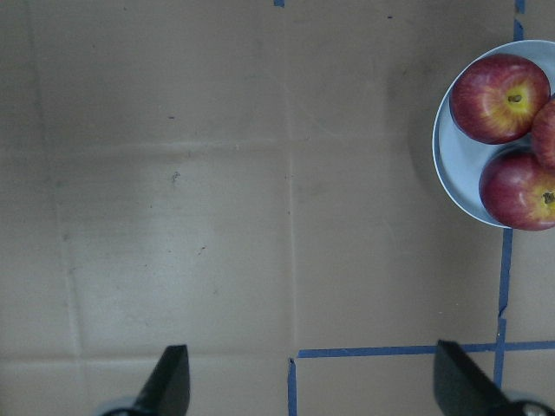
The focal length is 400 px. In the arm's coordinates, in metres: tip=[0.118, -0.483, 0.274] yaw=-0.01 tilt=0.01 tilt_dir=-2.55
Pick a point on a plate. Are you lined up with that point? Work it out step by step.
Plate: pixel (452, 165)
Going straight down, the gripper lands at: (293, 235)
Offset right in the picture ≈ 0.163 m
Offset up in the picture ≈ 0.072 m
Picture right, in the arm's axes = (cos(yaw), sin(yaw)) = (cos(-0.01), sin(-0.01)) = (1.000, -0.010)
Picture up, in the arm's axes = (-sin(yaw), cos(yaw)) = (0.010, 1.000)
Move = offset right × picture right + offset up × picture up = 0.163 × (1.000, -0.010) + 0.072 × (0.010, 1.000) = (0.164, 0.070) m
Goal = tip + move = (0.118, -0.483) + (0.164, 0.070) = (0.282, -0.413) m
Length of the move = √(0.164² + 0.070²) = 0.178 m
Lined up (within 0.02 m)? 0.178 ≥ 0.02, so no
